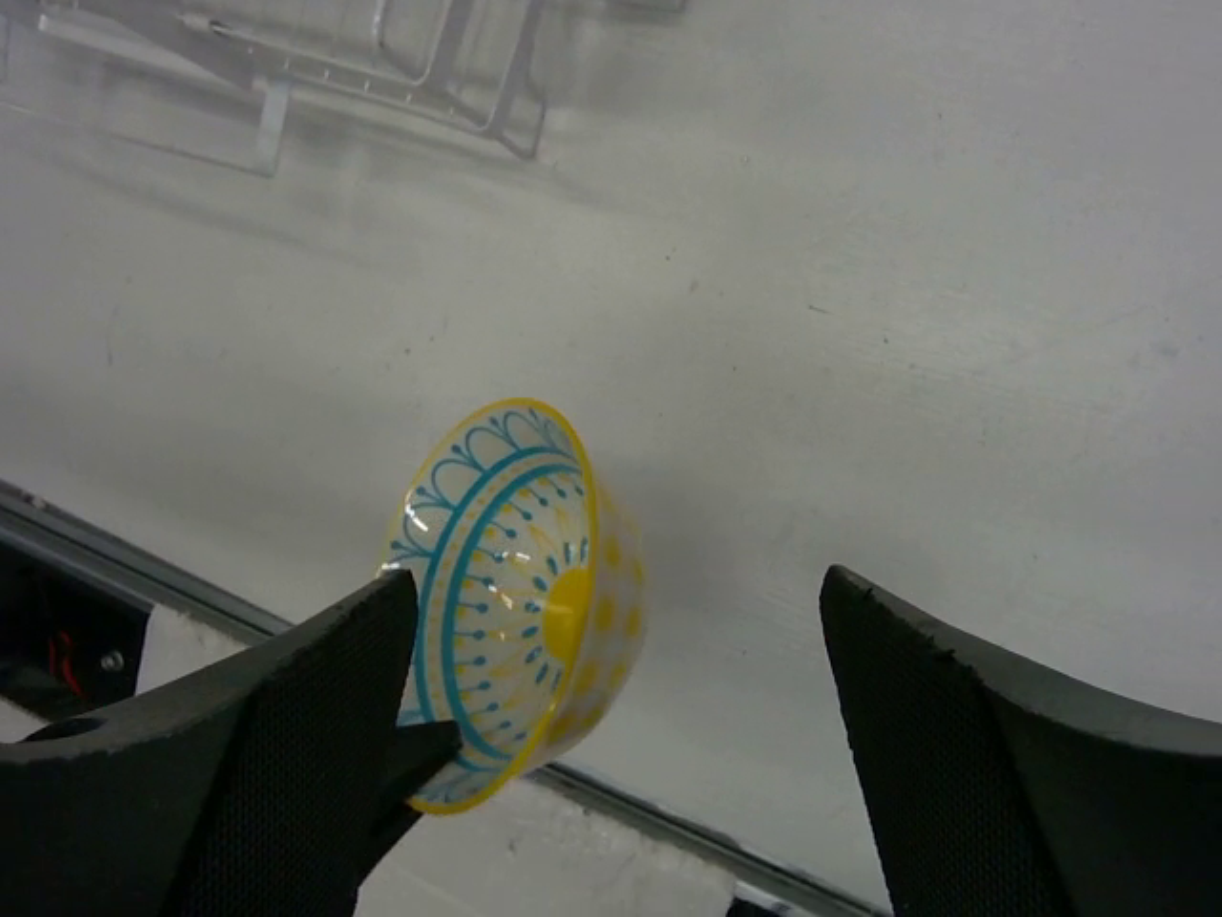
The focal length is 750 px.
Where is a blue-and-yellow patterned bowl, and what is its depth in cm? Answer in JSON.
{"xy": [520, 553], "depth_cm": 26.7}
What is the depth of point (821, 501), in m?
0.371
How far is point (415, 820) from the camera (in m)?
0.216
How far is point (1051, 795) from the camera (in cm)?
6.9
